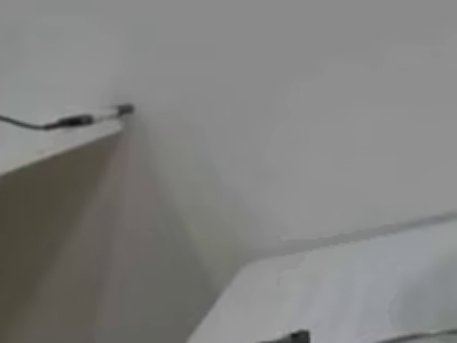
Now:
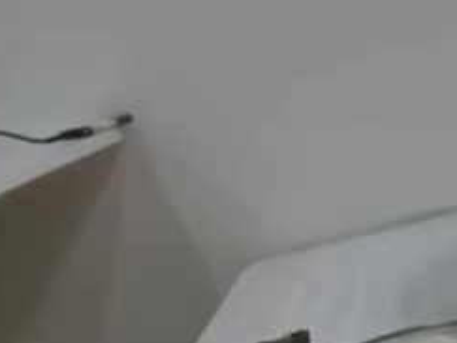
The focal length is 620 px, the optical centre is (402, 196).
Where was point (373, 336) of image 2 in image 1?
[369, 342]
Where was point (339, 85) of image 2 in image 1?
[346, 83]
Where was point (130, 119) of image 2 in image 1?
[132, 109]
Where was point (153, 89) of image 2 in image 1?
[156, 80]
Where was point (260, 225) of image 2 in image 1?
[260, 223]
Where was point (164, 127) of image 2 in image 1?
[166, 119]
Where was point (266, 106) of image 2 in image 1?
[270, 101]
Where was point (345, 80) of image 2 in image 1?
[352, 77]
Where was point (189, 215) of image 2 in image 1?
[187, 210]
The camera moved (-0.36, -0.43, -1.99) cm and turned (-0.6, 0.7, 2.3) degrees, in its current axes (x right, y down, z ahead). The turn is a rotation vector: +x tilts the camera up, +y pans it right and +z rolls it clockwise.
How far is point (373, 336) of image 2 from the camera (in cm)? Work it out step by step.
In image 1: (369, 342)
Lens distortion: small
Corrected for the turn = (369, 342) rotated by (0.6, -0.7, -2.3) degrees = (367, 337)
Shift in x = 367 - 373 = -6 px, too small to triangulate
Depth ~ 52.4 cm
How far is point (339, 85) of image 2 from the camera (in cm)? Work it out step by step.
In image 1: (346, 83)
Lens distortion: small
Corrected for the turn = (346, 83) rotated by (0.6, -0.7, -2.3) degrees = (334, 79)
Shift in y = 79 - 85 = -6 px, too small to triangulate
Depth ~ 72.7 cm
